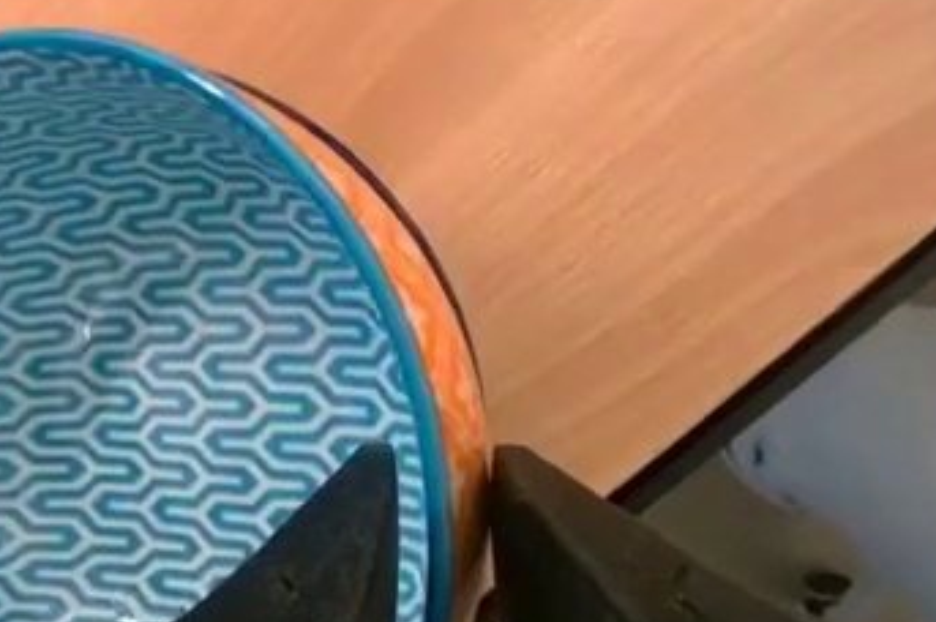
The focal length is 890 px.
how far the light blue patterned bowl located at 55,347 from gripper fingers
7cm
